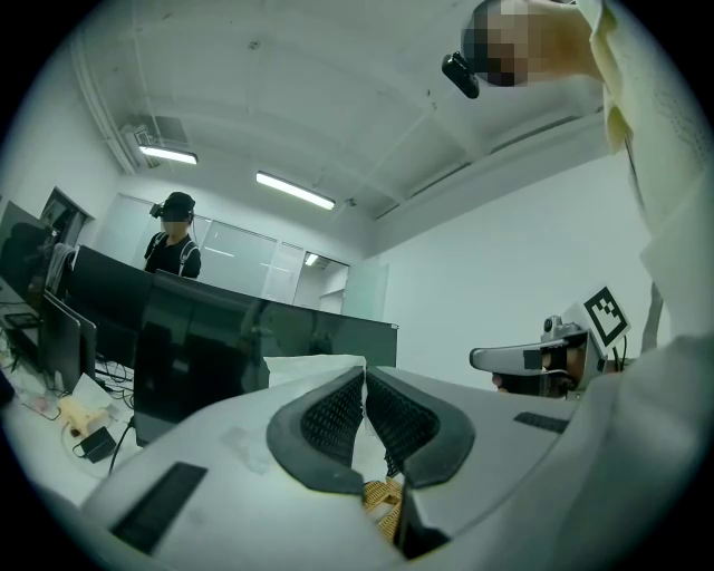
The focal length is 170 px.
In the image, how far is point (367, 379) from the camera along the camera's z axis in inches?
4.02

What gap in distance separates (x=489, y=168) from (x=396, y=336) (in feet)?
7.690

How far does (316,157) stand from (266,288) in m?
2.186

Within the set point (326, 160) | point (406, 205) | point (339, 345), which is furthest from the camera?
point (406, 205)

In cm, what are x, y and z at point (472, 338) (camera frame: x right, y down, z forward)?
(98.1, 47.2, 124.4)

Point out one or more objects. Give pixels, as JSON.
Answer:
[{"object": "white sheet", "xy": [298, 367]}, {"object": "woven box", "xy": [377, 501]}]

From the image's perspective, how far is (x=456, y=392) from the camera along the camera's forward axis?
63mm

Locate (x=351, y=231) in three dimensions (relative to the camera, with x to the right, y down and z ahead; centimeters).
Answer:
(-12.4, -106.5, 333.1)

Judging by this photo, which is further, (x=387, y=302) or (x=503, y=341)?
(x=387, y=302)

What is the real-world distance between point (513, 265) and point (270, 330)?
1.684 meters

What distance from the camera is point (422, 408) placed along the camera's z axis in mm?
60

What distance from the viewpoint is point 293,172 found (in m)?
2.497

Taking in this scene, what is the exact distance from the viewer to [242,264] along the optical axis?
228.5cm

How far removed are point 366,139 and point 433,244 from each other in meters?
1.700

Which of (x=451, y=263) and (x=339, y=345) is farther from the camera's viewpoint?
(x=451, y=263)

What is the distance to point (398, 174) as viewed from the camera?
244.1cm

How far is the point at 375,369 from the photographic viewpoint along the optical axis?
104 mm

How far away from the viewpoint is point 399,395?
7.4cm
